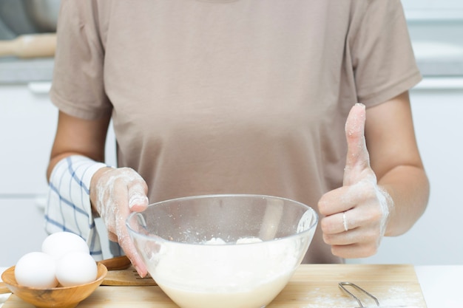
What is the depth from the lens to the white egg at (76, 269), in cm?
72.4
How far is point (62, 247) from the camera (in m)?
0.79
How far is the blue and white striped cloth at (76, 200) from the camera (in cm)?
101.9
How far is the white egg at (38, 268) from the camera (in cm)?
72.1
